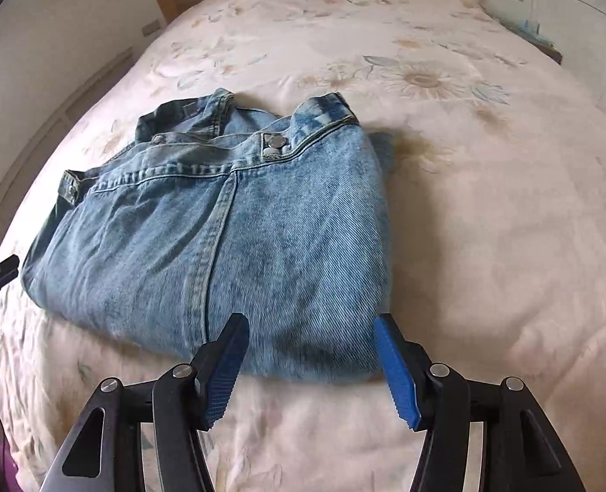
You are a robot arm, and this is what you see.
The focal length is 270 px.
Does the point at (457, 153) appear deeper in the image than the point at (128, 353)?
yes
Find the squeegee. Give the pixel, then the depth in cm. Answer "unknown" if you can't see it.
unknown
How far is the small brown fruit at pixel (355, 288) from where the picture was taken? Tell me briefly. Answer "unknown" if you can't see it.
unknown
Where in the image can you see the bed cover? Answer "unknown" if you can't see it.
(513, 256)
